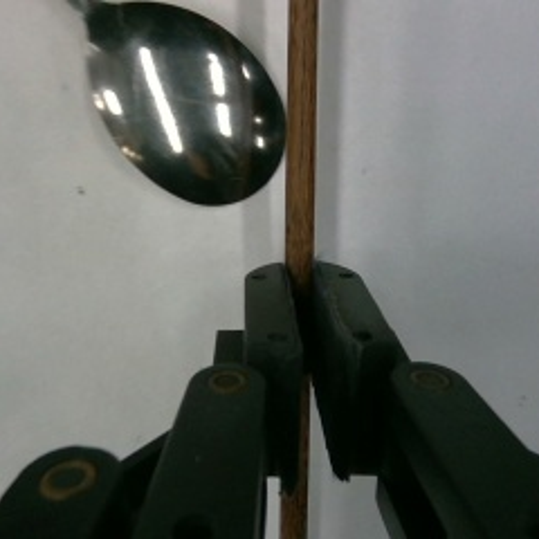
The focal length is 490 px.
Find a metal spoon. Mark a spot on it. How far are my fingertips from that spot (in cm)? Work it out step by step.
Where the fingertips would meet: at (299, 302), depth ~ 11.4 cm
Metal spoon: at (187, 99), depth ~ 11.5 cm
Ahead = object depth - fingertip depth = 11.5 - 11.4 = 0.1 cm
Right of the fingertips ~ -2.6 cm
Down from the fingertips ~ -4.8 cm
Straight-line distance = sqrt(ahead**2 + right**2 + down**2) = sqrt(0.1**2 + (-2.6)**2 + (-4.8)**2) = 5.5 cm
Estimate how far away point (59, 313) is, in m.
0.127
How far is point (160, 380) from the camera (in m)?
0.128
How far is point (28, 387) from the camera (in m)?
0.131
